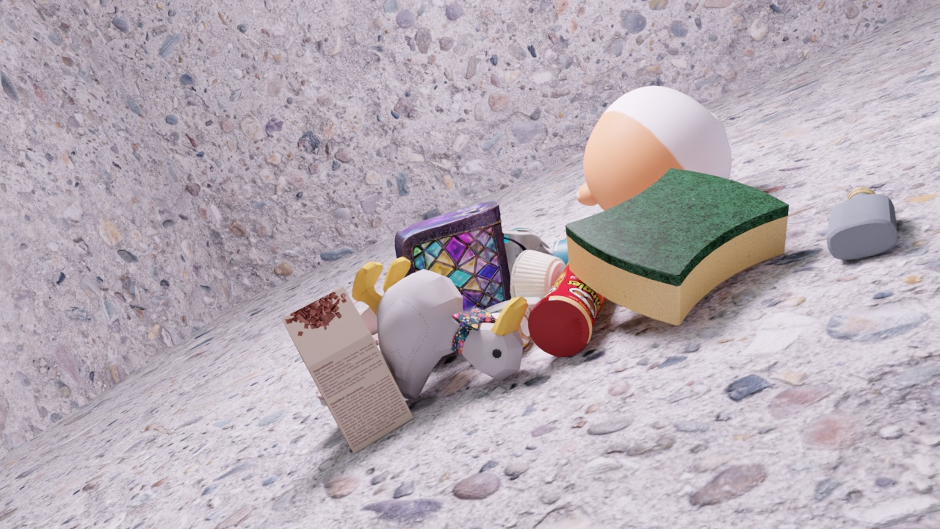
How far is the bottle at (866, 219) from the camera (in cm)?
84.7
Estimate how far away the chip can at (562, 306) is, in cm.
98.5
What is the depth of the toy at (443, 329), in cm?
97.7
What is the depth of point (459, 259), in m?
1.085
